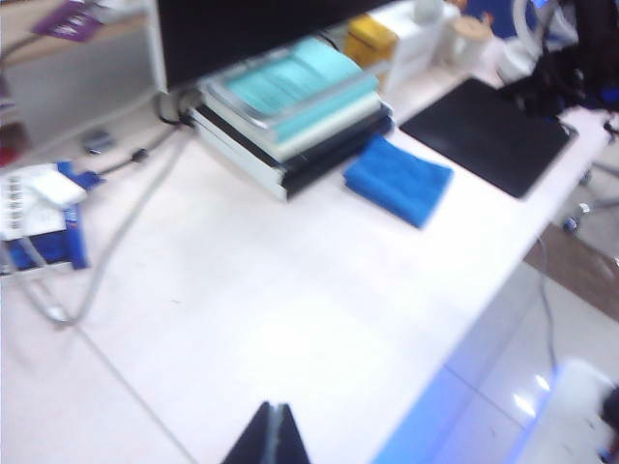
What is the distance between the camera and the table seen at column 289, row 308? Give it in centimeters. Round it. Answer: ~56 centimeters
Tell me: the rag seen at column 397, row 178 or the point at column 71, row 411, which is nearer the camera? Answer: the point at column 71, row 411
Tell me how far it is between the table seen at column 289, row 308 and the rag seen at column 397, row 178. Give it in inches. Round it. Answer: ~12 inches
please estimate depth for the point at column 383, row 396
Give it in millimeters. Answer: ~508 millimeters
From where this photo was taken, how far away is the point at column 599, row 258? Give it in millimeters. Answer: ~1756 millimeters
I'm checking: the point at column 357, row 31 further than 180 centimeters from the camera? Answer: no
